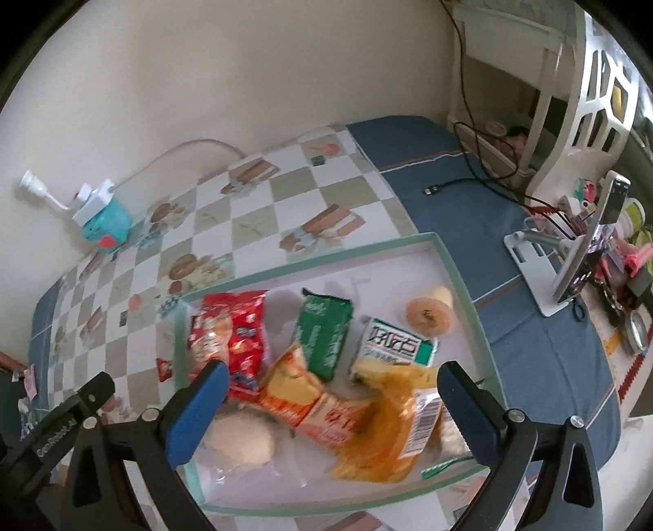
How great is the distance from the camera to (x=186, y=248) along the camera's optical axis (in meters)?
0.322

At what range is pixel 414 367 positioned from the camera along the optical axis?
6.32 inches

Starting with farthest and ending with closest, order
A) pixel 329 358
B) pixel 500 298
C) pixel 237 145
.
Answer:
1. pixel 237 145
2. pixel 500 298
3. pixel 329 358

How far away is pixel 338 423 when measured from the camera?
16.5 cm

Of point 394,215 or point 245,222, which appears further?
point 245,222

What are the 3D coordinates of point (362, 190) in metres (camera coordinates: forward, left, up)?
(0.317, -0.042, 0.130)

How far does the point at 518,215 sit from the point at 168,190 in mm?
604

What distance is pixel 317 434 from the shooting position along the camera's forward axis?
0.533ft

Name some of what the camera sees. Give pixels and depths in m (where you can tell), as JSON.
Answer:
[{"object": "black cable", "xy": [478, 177]}, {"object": "green pack", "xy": [324, 331], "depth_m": 0.213}, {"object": "orange pack", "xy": [302, 392], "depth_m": 0.164}, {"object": "toy mushroom", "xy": [429, 314], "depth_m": 0.203}, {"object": "yellow bag", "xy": [388, 425], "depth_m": 0.143}, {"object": "white stand", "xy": [545, 288], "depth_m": 0.219}]

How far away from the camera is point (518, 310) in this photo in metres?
0.218

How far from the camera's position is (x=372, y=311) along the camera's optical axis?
24.1 centimetres

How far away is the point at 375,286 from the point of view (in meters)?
0.253

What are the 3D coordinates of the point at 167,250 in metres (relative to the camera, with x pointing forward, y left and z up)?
(0.328, 0.255, 0.058)

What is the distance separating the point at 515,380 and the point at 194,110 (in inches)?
22.52

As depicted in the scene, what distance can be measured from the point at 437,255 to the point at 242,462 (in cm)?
26.7

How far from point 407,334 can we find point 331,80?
42.5 cm

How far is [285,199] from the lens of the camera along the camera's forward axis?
330 mm

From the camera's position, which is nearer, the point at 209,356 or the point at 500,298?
the point at 209,356
